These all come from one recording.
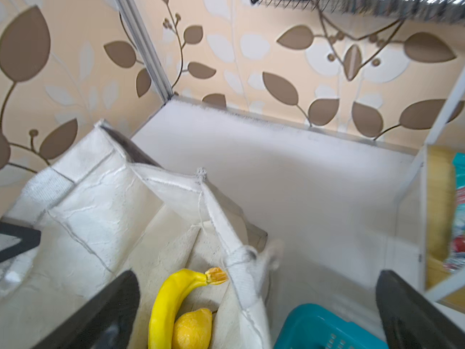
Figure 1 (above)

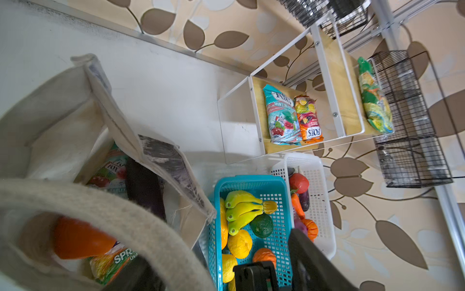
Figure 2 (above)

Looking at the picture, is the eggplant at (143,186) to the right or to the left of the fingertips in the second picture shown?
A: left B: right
A
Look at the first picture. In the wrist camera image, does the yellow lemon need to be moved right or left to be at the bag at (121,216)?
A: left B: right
A
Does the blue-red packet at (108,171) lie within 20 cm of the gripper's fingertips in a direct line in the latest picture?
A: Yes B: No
B
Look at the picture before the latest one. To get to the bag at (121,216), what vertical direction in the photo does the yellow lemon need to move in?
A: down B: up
B
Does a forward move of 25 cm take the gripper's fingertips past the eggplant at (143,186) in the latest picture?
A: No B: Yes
B
